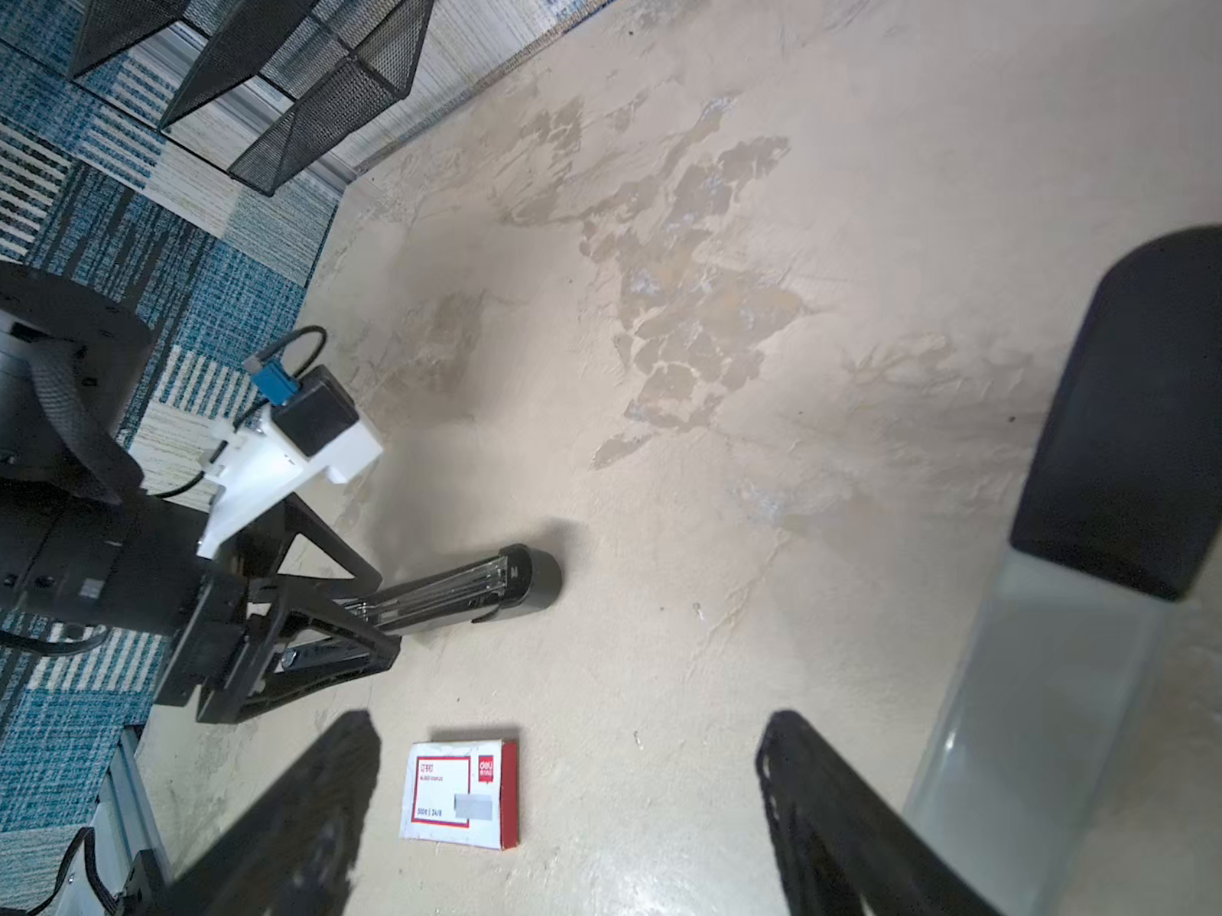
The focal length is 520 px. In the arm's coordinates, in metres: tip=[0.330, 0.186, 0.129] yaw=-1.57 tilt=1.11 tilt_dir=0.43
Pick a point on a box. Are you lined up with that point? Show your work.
Box: at (463, 775)
Going straight down, the gripper lands at: (782, 743)
Error right in the image ≈ -0.150 m
Error up in the image ≈ -0.012 m
Image right, in the arm's axes = (cos(yaw), sin(yaw)) = (cos(-1.57), sin(-1.57)) = (0.001, -1.000)
Image up, in the arm's axes = (-sin(yaw), cos(yaw)) = (1.000, 0.001)
Move = error right * image right + error up * image up = -0.150 * (0.001, -1.000) + (-0.012) * (1.000, 0.001) = (-0.012, 0.150) m
Goal = tip + move = (0.330, 0.186) + (-0.012, 0.150) = (0.318, 0.336) m
Length of the move = sqrt((-0.012)^2 + 0.150^2) = 0.150 m
Lined up (within 0.02 m)? 0.150 >= 0.02, so no
